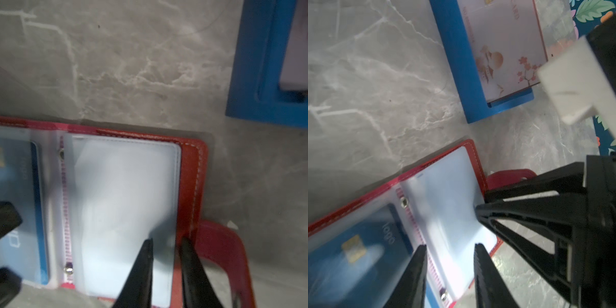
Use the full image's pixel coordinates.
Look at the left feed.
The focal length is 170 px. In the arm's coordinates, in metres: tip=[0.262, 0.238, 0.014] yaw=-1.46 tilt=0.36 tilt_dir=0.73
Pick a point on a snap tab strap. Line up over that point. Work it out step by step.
Snap tab strap: at (220, 245)
Where the gripper would land: (164, 245)
Offset right in the image ~ 0.029 m
Offset up in the image ~ 0.002 m
Image right, in the arm's axes = (cos(yaw), sin(yaw)) = (cos(-1.46), sin(-1.46)) = (0.111, -0.994)
Image up, in the arm's axes = (-sin(yaw), cos(yaw)) = (0.994, 0.111)
Move = offset right * image right + offset up * image up = 0.029 * (0.111, -0.994) + 0.002 * (0.994, 0.111) = (0.005, -0.029) m
New position = tip + move = (0.262, 0.238) + (0.005, -0.029) = (0.267, 0.209) m
Distance to move = sqrt(0.005**2 + (-0.029)**2) = 0.029 m
Lined up before moving (within 0.02 m)? 0.029 >= 0.02, so no
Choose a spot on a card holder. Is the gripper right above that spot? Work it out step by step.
Card holder: at (190, 170)
Where the gripper would land: (164, 245)
Offset right in the image ~ 0.012 m
Offset up in the image ~ 0.040 m
Image right, in the arm's axes = (cos(yaw), sin(yaw)) = (cos(-1.46), sin(-1.46)) = (0.111, -0.994)
Image up, in the arm's axes = (-sin(yaw), cos(yaw)) = (0.994, 0.111)
Move = offset right * image right + offset up * image up = 0.012 * (0.111, -0.994) + 0.040 * (0.994, 0.111) = (0.041, -0.007) m
New position = tip + move = (0.262, 0.238) + (0.041, -0.007) = (0.303, 0.231) m
Distance to move = sqrt(0.041**2 + (-0.007)**2) = 0.042 m
Lined up (within 0.02 m)? 0.042 >= 0.02, so no
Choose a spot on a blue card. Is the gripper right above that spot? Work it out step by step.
Blue card: at (1, 170)
Where the gripper would land: (164, 245)
Offset right in the image ~ -0.090 m
Offset up in the image ~ 0.038 m
Image right, in the arm's axes = (cos(yaw), sin(yaw)) = (cos(-1.46), sin(-1.46)) = (0.111, -0.994)
Image up, in the arm's axes = (-sin(yaw), cos(yaw)) = (0.994, 0.111)
Move = offset right * image right + offset up * image up = -0.090 * (0.111, -0.994) + 0.038 * (0.994, 0.111) = (0.028, 0.094) m
New position = tip + move = (0.262, 0.238) + (0.028, 0.094) = (0.290, 0.332) m
Distance to move = sqrt(0.028**2 + 0.094**2) = 0.098 m
Lined up (within 0.02 m)? 0.098 >= 0.02, so no
